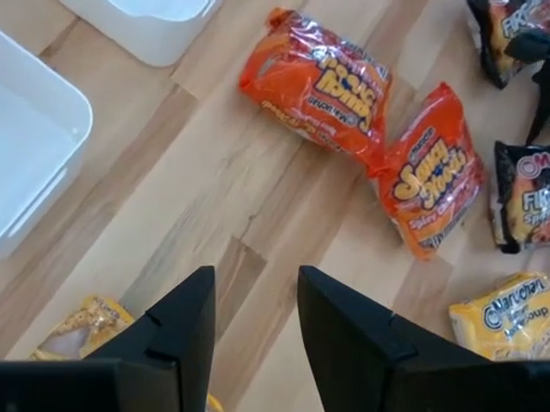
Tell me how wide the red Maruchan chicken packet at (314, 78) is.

13.8 centimetres

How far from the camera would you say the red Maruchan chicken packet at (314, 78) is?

33.2 centimetres

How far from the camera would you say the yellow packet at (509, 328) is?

36.0 centimetres

